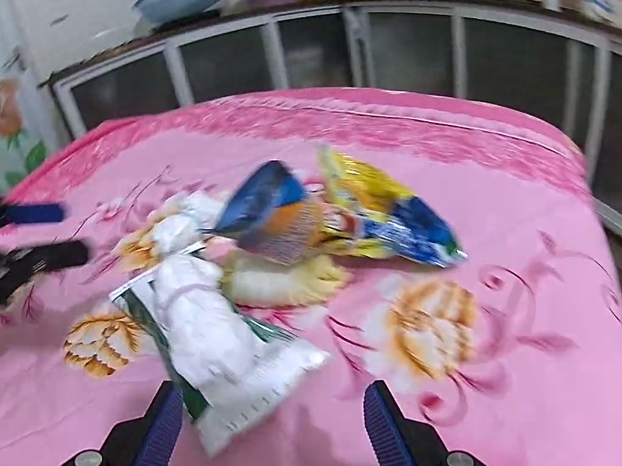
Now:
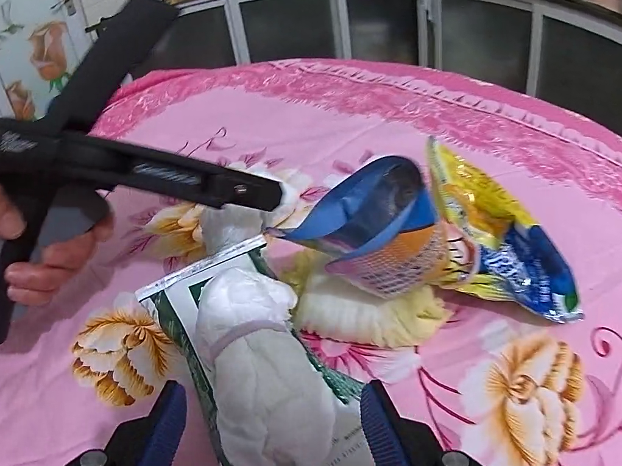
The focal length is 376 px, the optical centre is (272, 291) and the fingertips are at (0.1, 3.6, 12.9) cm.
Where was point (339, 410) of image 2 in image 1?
[260, 344]
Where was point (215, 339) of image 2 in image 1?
[165, 302]
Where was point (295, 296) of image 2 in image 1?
[222, 272]
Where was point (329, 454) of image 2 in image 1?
[252, 369]
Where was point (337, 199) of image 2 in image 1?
[241, 199]
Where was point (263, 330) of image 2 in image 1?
[198, 290]
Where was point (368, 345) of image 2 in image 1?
[286, 306]
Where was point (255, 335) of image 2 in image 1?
[192, 293]
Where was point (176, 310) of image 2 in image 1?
[140, 298]
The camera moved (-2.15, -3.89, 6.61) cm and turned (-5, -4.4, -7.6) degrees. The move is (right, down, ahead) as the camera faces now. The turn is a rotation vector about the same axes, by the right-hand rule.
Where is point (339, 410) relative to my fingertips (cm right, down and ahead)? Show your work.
In image 1: (260, 344)
Lens distortion: small
Without the rotation = (260, 344) rotated by (5, 4.4, 7.6) degrees = (284, 311)
Parallax in y = 311 - 410 = -99 px
Pixels from centre = 311 - 291 = 20 px
Depth = (focal length × move down - pixels from centre × move ahead) / parallax = (376 × (-3.89) - 20 × 6.61) / (-99) = (-1462.64 - 132.2) / (-99) = -1594.84 / (-99) = 16.1 cm
Right of the camera ≈ 3.0 cm
Down from the camera ≈ 5.4 cm
Offset = (right, down, depth) - fingertips = (3.0, 5.4, 16.1) - (0.1, 3.6, 12.9) = (2.9, 1.8, 3.2) cm
Is that point where the fingertips would close? no
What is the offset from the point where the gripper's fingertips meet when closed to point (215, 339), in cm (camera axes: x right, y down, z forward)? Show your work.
In image 1: (165, 302)
Lens distortion: small
Without the rotation = (165, 302) rotated by (5, 4.4, 7.6) degrees = (197, 257)
Parallax in y = 257 - 339 = -82 px
Pixels from centre = 257 - 291 = -34 px
Depth = (focal length × move down - pixels from centre × move ahead) / parallax = (376 × (-3.89) - (-34) × 6.61) / (-82) = (-1462.64 - (-224.74)) / (-82) = -1237.9 / (-82) = 15.1 cm
Right of the camera = (x - centre x) × depth / focal length = (215 - 272) × 15.1 / 376 = -2.3 cm
Down from the camera = (y - centre y) × depth / focal length = (339 - 291) × 15.1 / 376 = 1.9 cm
Offset = (right, down, depth) - fingertips = (-2.3, 1.9, 15.1) - (0.1, 3.6, 12.9) = (-2.4, -1.7, 2.2) cm
Is that point where the fingertips would close? no
